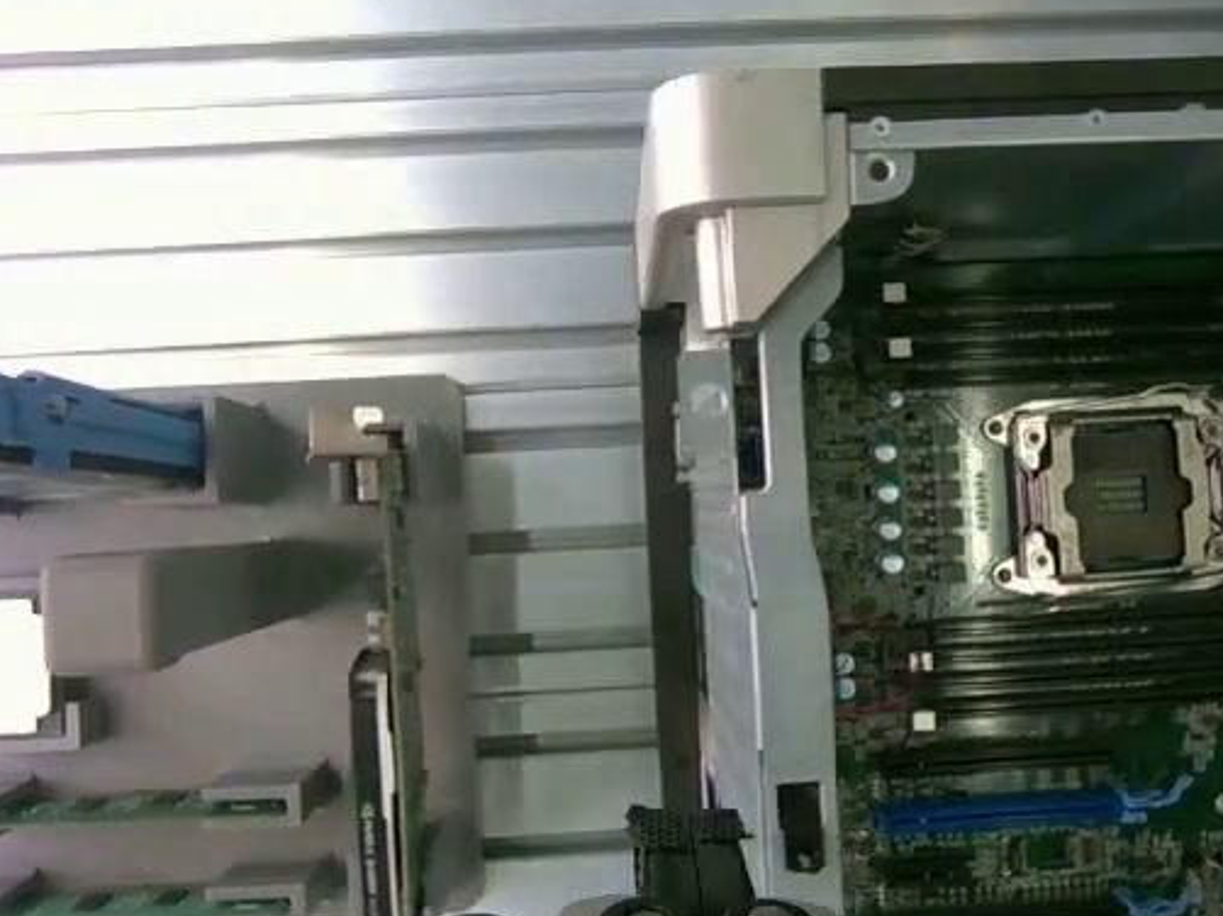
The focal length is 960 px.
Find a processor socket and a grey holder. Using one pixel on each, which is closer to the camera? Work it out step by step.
Processor socket: at (1126, 490), depth ~ 36.3 cm
Grey holder: at (181, 610), depth ~ 25.0 cm
Compare the depths: 25.0 < 36.3
Closer: grey holder
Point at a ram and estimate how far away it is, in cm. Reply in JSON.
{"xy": [118, 802], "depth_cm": 35.5}
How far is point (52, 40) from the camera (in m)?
0.378
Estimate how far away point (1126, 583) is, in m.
0.363
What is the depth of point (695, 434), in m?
0.308
